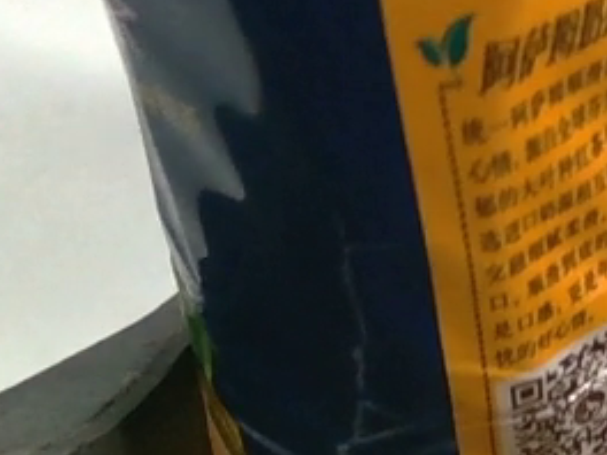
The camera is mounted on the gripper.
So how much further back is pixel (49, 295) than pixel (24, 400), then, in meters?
0.356
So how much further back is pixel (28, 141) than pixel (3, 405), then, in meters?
0.385
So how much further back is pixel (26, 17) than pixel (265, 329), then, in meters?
0.421
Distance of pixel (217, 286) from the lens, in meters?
0.085
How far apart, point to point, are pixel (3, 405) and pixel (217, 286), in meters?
0.024
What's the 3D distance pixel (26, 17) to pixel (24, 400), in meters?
0.449
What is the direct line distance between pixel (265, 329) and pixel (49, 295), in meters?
0.382
